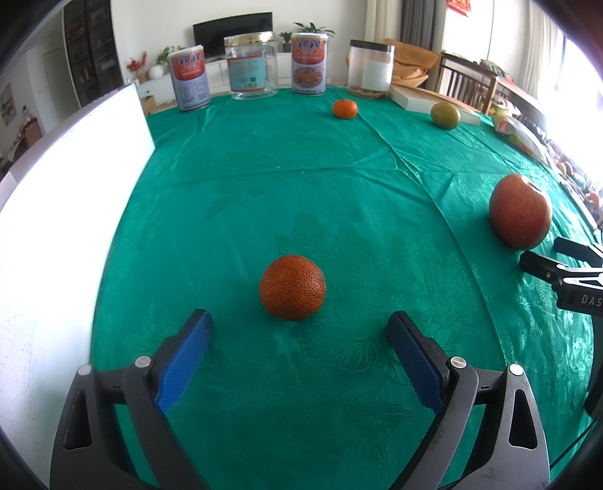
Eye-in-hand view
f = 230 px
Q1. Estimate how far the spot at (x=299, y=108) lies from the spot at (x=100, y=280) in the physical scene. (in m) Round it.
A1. 0.32 m.

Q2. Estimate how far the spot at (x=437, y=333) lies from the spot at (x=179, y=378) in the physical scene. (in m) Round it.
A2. 0.13 m.

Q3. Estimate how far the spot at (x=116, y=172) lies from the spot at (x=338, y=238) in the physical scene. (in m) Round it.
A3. 0.21 m.

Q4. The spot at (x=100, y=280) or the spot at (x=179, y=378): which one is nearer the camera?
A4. The spot at (x=179, y=378).

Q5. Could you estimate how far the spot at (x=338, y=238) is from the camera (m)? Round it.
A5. 0.15 m.

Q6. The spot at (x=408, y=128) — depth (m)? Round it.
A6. 0.27 m.

